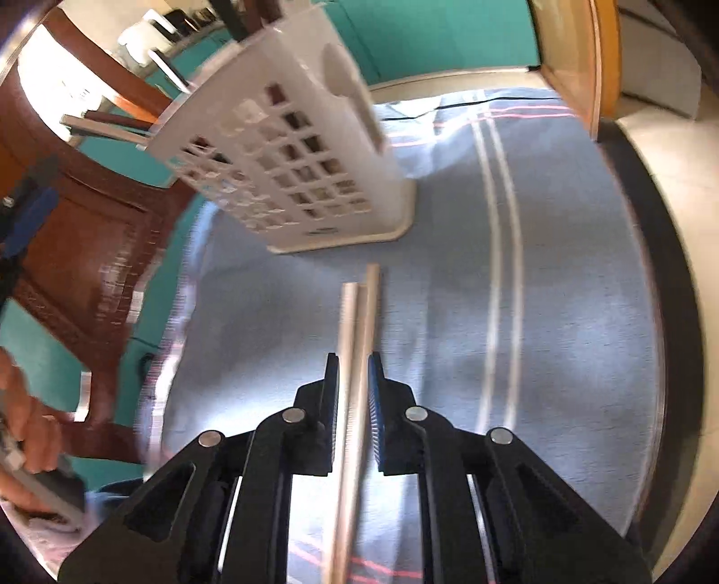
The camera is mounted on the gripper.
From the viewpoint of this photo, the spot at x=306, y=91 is 9.0 cm away.
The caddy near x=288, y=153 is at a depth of 12.6 cm.
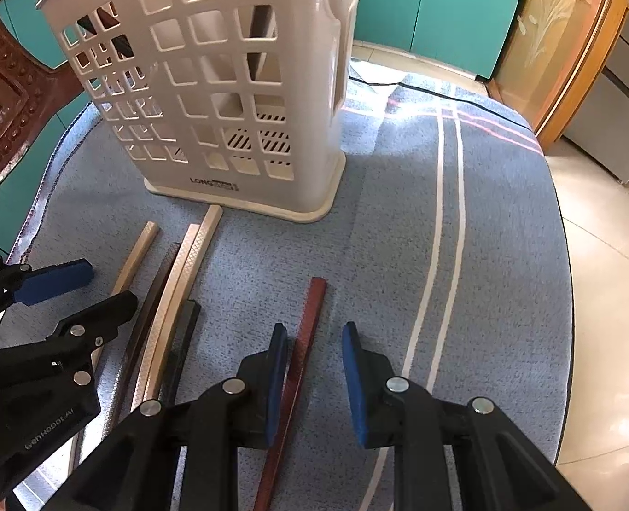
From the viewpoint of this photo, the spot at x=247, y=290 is 13.4 cm away.
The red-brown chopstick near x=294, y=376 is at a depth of 11.5 cm.
